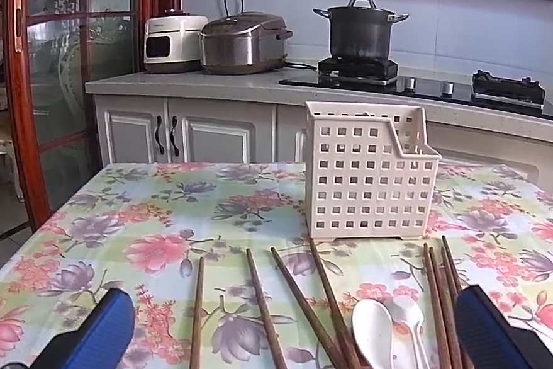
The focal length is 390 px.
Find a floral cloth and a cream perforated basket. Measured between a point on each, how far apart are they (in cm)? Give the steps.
Floral cloth: at (138, 230), depth ≈ 45.9 cm
Cream perforated basket: at (372, 162), depth ≈ 41.7 cm
Offset in the image plane ≈ 29.3 cm
Depth offset = 45.9 - 41.7 = 4.2 cm
Total distance = √(offset in the image plane² + depth offset²) = √(29.3² + 4.2²) = 29.6 cm
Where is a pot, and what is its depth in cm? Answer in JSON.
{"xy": [358, 31], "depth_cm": 106.7}
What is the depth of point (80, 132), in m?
1.48
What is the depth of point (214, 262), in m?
0.40
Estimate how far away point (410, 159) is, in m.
0.41
